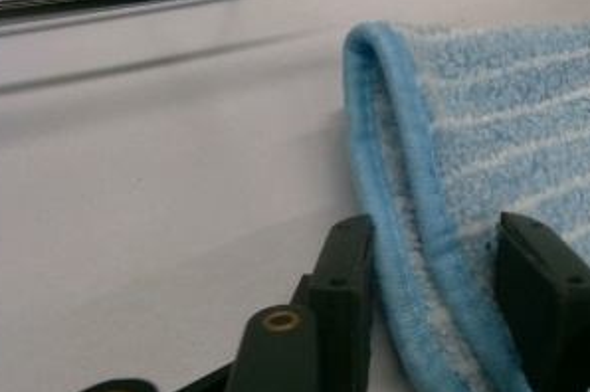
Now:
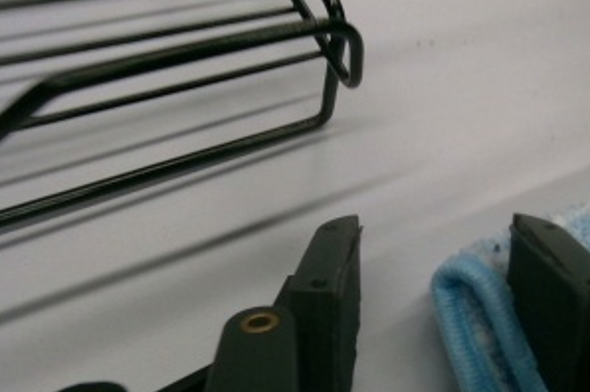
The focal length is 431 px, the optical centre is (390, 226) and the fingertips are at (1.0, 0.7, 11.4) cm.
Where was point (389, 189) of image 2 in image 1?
[298, 43]
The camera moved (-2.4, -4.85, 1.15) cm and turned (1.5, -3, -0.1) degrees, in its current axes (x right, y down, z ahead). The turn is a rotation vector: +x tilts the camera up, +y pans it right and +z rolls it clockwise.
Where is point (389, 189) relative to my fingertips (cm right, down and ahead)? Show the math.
Same point in image 1: (298, 43)
Lens distortion: small
With the camera's turn undone = (298, 43) rotated by (-1.5, 3, 0.1) degrees = (323, 58)
Shift in y = 58 − 189 = -131 px
Pixels from centre = 58 − 226 = -168 px
Depth = (focal length × move down − pixels from centre × move ahead) ÷ shift = (431 × (-4.85) − (-168) × 1.15) ÷ (-131) = (-2090.35 − (-193.2)) ÷ (-131) = -1897.15 ÷ (-131) = 14.5 cm
Right of the camera = (x − centre x) × depth ÷ focal length = (389 − 390) × 14.5 ÷ 431 = 0.0 cm
Down from the camera = (y − centre y) × depth ÷ focal length = (189 − 226) × 14.5 ÷ 431 = -1.2 cm
From the fingertips = (right, down, depth) − fingertips = (0.0, -1.2, 14.5) − (1.0, 0.7, 11.4) = (-1.0, -1.9, 3.1) cm
Between the fingers? no
